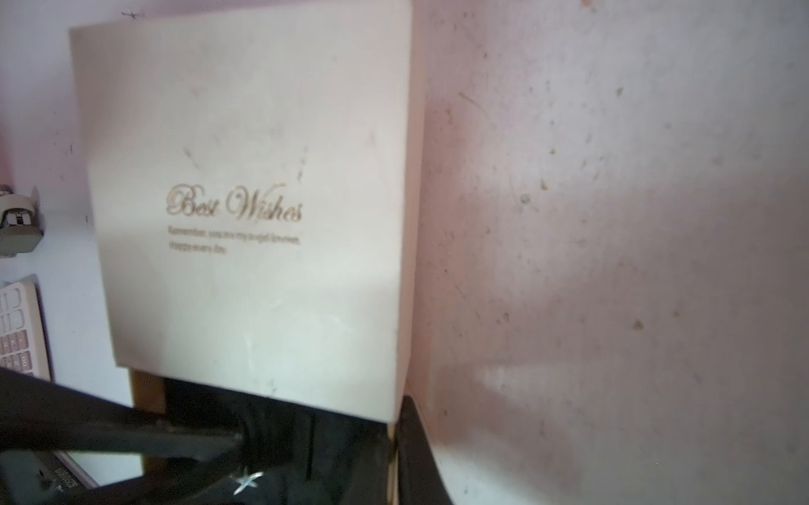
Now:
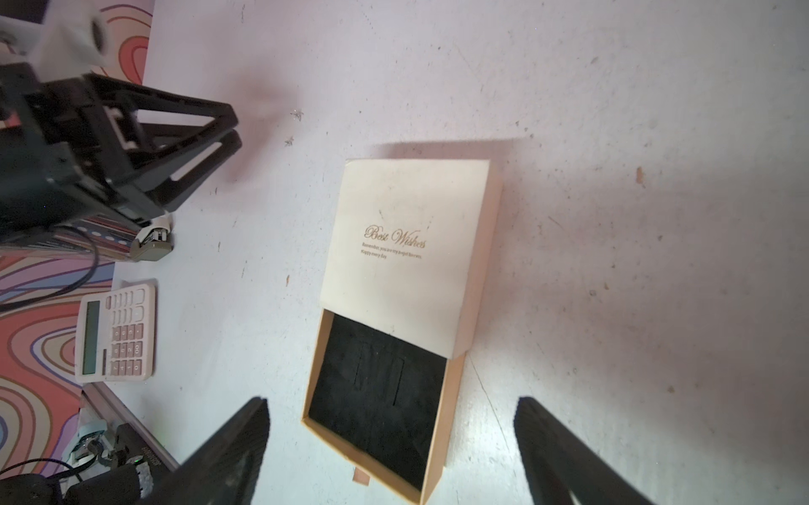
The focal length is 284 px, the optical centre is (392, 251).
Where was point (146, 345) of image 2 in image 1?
[36, 359]
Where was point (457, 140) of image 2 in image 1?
[330, 3]
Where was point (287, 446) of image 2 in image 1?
hidden
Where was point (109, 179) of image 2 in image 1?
out of view
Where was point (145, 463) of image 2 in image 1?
[59, 485]
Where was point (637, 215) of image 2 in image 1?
[585, 62]
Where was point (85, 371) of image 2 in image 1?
out of view
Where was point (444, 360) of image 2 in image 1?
moved
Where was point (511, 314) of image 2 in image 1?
[420, 250]
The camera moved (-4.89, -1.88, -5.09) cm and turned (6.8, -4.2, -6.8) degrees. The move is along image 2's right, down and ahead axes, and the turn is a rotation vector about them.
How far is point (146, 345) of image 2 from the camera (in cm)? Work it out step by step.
Match in image 1: (36, 359)
Lens distortion: small
Corrected for the turn = (36, 359) rotated by (-6.8, 4.2, 6.8) degrees = (61, 347)
Disparity in x = 61 - 146 = -85 px
Pixels from centre = 61 - 392 = -331 px
Depth = (focal length · move right - pixels from centre · move ahead) / disparity = (284 · (-4.89) - (-331) · (-5.09)) / (-85) = (-1388.76 - 1684.79) / (-85) = -3073.55 / (-85) = 36.2 cm
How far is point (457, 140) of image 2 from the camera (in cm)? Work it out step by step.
Match in image 1: (330, 3)
Lens distortion: small, but non-square pixels can throw off triangulation
Estimated depth ≈ 18.6 cm
